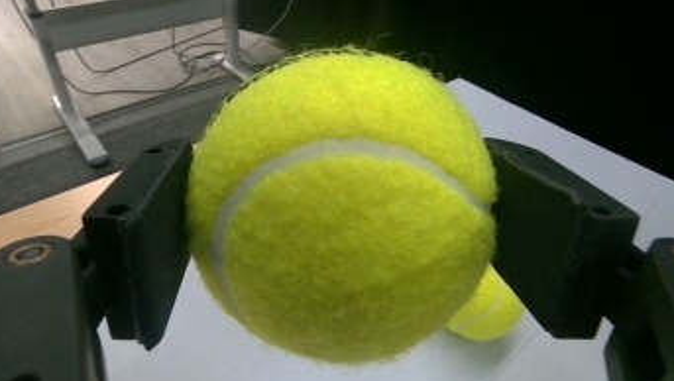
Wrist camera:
Q1. From where this photo was taken, how far away is point (150, 38), in m? Just the number.
A1. 2.36

Q2. What's the depth of point (437, 22) in this frame, in m? Just the number.
A2. 1.47

Q3. What's the depth of point (246, 69) in this frame, in m? Just the number.
A3. 2.11

Q4. Depth estimate for point (56, 107), please. [m] Just the number.
A4. 1.75

